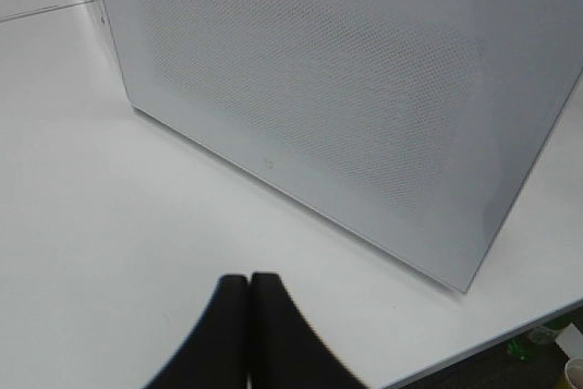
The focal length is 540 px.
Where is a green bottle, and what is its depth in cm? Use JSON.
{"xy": [531, 349], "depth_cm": 114.9}
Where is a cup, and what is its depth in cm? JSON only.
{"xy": [578, 384], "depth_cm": 109.6}
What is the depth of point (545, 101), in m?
0.25
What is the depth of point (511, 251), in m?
0.42
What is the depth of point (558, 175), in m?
0.47
